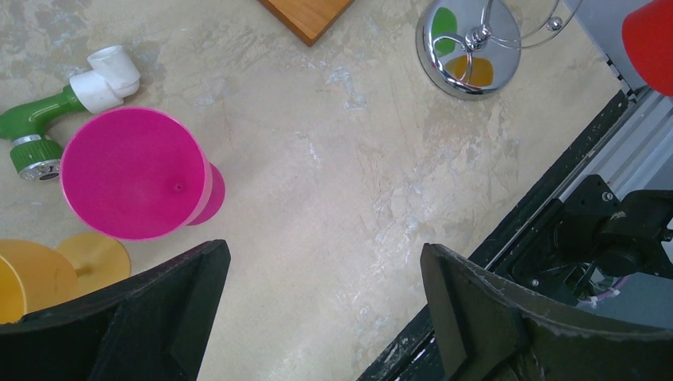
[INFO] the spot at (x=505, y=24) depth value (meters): 0.449
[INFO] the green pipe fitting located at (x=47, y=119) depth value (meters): 0.328
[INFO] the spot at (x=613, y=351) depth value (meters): 0.046
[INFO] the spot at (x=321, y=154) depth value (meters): 0.406
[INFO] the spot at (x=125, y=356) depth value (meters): 0.077
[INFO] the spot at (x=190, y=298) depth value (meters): 0.110
